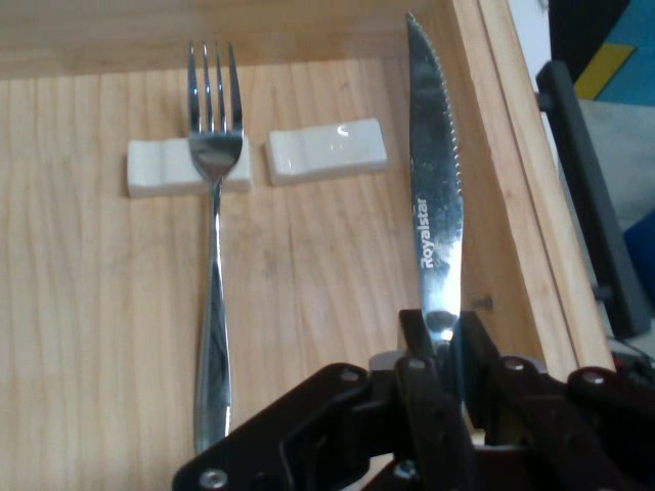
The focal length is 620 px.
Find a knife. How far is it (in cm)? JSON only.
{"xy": [437, 207], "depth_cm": 18.1}
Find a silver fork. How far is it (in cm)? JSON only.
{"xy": [215, 147], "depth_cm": 37.4}
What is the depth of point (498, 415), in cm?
13.4
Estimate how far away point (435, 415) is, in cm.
11.4
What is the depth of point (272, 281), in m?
0.374
